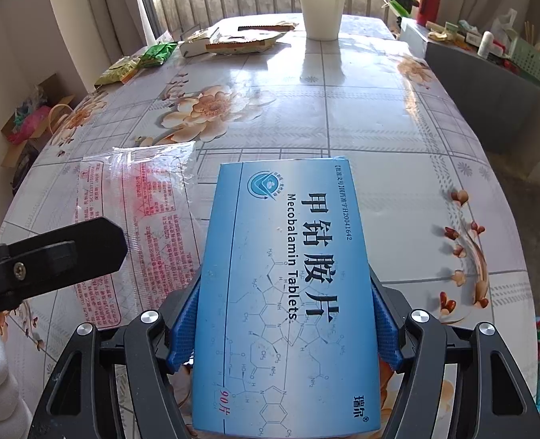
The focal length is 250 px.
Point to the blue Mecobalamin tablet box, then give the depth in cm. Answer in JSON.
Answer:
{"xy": [287, 297], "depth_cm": 8.8}

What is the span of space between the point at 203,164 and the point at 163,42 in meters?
1.427

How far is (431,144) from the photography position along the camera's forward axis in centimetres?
15.9

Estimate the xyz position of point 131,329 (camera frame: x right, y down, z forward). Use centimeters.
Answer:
(-4.7, 3.7, 6.8)

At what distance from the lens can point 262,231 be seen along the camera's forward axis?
0.339ft

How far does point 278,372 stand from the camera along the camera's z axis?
72 millimetres

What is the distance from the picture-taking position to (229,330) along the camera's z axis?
0.083 metres

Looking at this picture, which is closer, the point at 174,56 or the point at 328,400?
the point at 328,400

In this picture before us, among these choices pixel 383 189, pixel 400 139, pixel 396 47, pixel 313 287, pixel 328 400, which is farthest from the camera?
pixel 396 47

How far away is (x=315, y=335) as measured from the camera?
0.260 feet

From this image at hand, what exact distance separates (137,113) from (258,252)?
24.8 centimetres

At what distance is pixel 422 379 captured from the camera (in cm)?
4.4

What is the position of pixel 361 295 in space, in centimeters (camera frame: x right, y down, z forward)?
(3.4, 2.9, 8.5)

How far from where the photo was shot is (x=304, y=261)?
0.308 ft

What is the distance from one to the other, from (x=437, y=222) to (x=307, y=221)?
8.9 cm

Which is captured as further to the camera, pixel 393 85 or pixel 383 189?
pixel 393 85

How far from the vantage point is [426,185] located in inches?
5.52

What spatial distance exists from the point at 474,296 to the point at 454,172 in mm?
94
